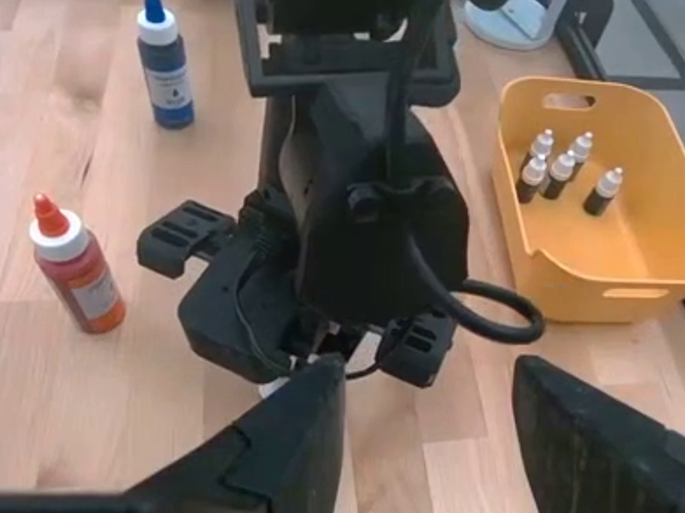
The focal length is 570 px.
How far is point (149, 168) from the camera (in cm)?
46.7
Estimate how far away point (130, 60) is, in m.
0.535
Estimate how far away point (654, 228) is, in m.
0.471
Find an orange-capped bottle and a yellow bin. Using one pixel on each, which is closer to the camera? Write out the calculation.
Orange-capped bottle: pixel (67, 249), depth: about 31.5 cm
Yellow bin: pixel (640, 251), depth: about 48.4 cm
Comparison: 31.5 < 48.4
Closer: orange-capped bottle
